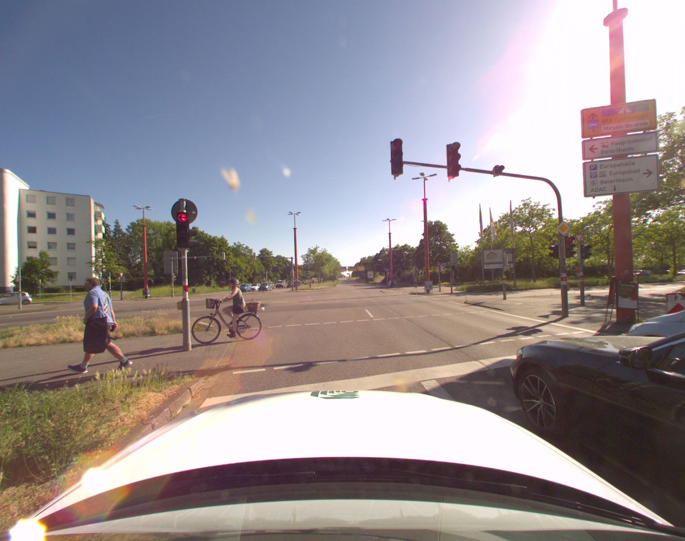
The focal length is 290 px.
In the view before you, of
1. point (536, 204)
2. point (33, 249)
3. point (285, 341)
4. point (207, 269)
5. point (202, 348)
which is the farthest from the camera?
point (207, 269)

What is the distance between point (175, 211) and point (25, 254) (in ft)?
223

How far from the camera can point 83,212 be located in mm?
54874

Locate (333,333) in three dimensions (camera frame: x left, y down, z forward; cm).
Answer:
(26, 186, 871)

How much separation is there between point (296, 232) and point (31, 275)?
39235mm

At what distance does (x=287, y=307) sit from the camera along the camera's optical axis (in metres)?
17.6

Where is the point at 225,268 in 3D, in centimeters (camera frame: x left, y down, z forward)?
(2882, -43, 7105)

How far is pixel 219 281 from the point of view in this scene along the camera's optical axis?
72.1m

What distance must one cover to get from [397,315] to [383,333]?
460cm

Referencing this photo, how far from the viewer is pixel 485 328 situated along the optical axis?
30.4 ft

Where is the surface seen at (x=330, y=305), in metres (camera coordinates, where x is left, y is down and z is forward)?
(0.76, 2.17, 18.21)

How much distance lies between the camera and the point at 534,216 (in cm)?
3553

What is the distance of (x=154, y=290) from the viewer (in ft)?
164

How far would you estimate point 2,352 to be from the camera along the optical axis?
699cm

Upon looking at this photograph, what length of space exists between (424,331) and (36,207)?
239 ft

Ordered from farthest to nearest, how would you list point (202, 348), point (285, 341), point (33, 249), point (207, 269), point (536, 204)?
point (207, 269)
point (33, 249)
point (536, 204)
point (285, 341)
point (202, 348)

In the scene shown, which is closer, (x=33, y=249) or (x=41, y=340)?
(x=41, y=340)

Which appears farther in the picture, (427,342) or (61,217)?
(61,217)

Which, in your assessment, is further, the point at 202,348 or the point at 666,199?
the point at 666,199

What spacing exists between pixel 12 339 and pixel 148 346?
15.1ft

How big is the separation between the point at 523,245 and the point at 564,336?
40070 millimetres

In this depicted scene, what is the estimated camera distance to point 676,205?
1105 inches

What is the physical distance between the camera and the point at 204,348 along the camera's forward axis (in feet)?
22.5
